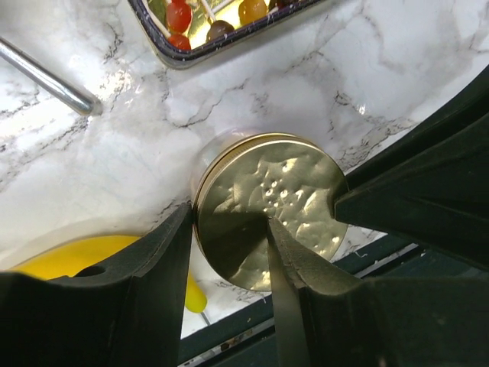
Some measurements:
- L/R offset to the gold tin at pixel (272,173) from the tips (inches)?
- right: 0.7 inches
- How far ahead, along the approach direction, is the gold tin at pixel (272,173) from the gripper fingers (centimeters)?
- 1.6 centimeters
